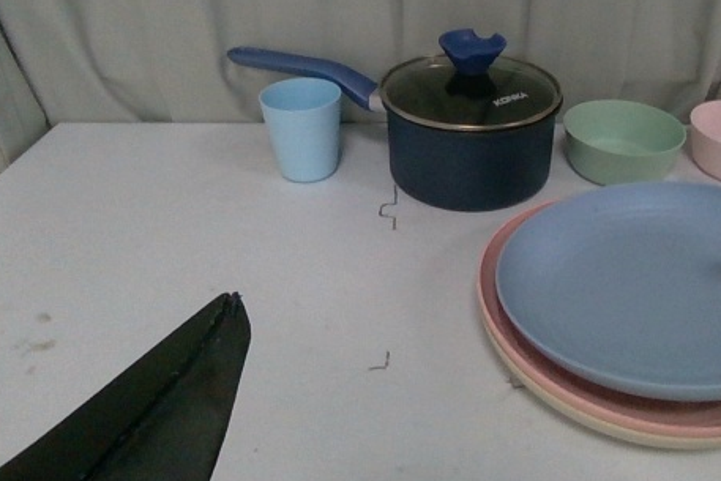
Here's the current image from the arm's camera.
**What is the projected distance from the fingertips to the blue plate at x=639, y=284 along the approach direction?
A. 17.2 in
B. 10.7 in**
B

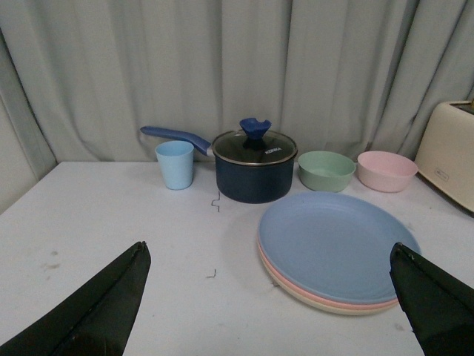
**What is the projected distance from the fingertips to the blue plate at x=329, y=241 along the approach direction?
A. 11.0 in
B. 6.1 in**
A

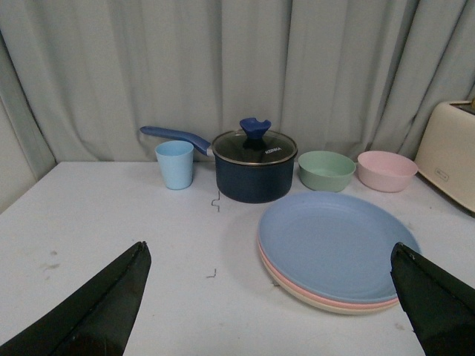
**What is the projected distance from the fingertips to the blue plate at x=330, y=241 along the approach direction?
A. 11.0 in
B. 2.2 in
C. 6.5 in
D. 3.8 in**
A

